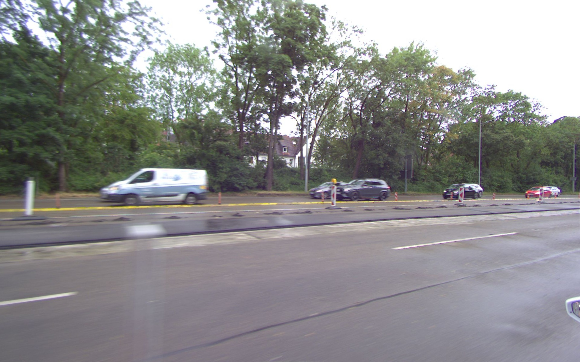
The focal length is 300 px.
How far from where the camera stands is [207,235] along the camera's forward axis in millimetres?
8070

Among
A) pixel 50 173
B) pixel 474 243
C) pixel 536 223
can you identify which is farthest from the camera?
pixel 50 173

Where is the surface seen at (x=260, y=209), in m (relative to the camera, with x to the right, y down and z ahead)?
(-1.52, 1.21, 14.24)

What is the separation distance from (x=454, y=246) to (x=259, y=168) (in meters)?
22.2

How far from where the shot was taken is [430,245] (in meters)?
7.11

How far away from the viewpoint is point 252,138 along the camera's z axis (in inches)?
1285

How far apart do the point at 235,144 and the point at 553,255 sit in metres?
23.0

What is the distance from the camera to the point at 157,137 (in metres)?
25.5

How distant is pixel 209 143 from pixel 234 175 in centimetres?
366

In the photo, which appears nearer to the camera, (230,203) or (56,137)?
(230,203)

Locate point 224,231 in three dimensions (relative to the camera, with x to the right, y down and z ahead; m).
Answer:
(-1.98, 1.38, 8.76)

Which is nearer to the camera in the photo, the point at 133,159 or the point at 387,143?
the point at 133,159

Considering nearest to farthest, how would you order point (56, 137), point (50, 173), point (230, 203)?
point (230, 203), point (56, 137), point (50, 173)

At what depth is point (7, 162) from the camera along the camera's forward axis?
58.5ft

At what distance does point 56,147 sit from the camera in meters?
18.8

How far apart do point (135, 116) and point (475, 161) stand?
4584 centimetres

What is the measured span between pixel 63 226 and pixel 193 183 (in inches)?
323

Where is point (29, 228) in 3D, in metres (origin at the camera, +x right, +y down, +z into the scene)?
(-7.23, 1.21, 8.17)

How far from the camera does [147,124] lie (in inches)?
1131

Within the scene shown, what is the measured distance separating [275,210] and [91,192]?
1505cm

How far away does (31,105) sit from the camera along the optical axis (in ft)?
56.8

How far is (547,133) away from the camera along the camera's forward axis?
154 ft
